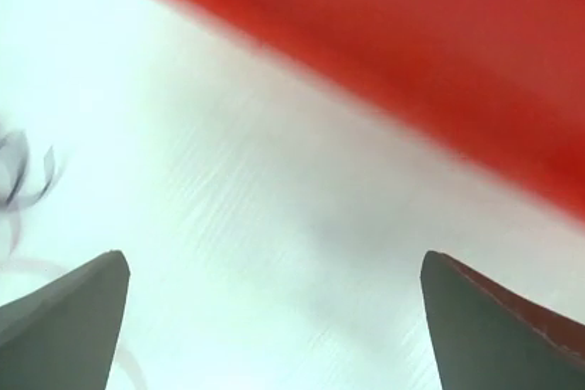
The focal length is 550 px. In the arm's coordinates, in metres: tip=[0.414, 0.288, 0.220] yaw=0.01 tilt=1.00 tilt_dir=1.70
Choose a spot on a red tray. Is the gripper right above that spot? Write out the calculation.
Red tray: pixel (530, 10)
Where the gripper would land: (343, 265)
Error right in the image ≈ 0.121 m
Error up in the image ≈ 0.157 m
Image right, in the arm's axes = (cos(yaw), sin(yaw)) = (cos(0.01), sin(0.01)) = (1.000, 0.010)
Image up, in the arm's axes = (-sin(yaw), cos(yaw)) = (-0.010, 1.000)
Move = error right × image right + error up × image up = 0.121 × (1.000, 0.010) + 0.157 × (-0.010, 1.000) = (0.119, 0.158) m
Goal = tip + move = (0.414, 0.288) + (0.119, 0.158) = (0.533, 0.446) m
Distance to move = √(0.119² + 0.158²) = 0.198 m
Lined up (within 0.02 m)? 0.198 ≥ 0.02, so no
